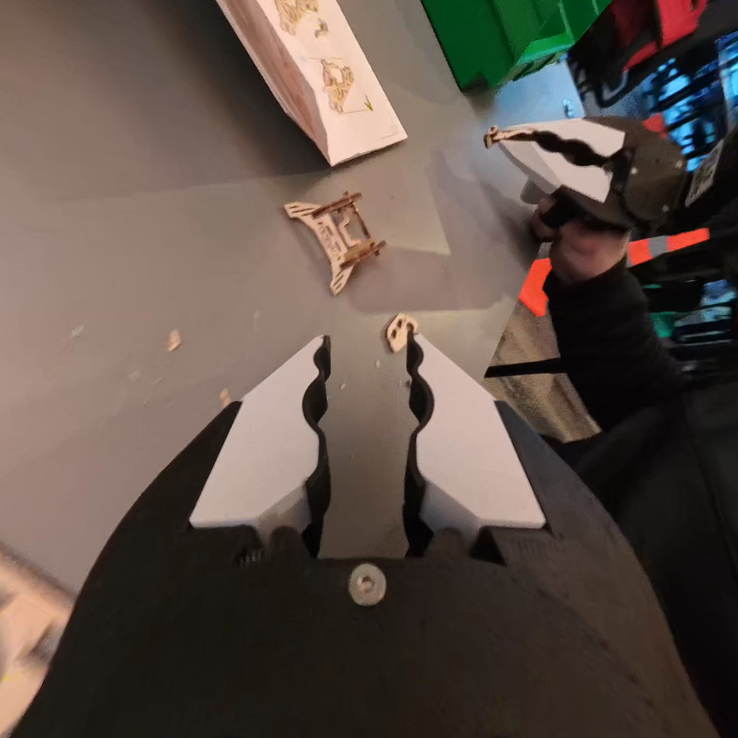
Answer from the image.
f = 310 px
Prompt: The small wooden frame assembly seen at [337, 235] closer than the grey table seen at [120, 239]?
Response: no

Prompt: The surface at [680, 599] closer than the surface at [623, 15]?
Response: yes

Prompt: The surface at [196, 287] closer than the surface at [673, 109]?
Response: yes

Prompt: The surface at [91, 47] closer than the surface at [319, 189]?
Response: yes

Prompt: Not the pixel distance, the real one: how far is the surface at [196, 287] from the grey table seen at [120, 239]?
Response: about 34 mm

Prompt: Taking 80 mm as the threshold, is the surface at [334, 373] beyond it from the camera?
Response: yes

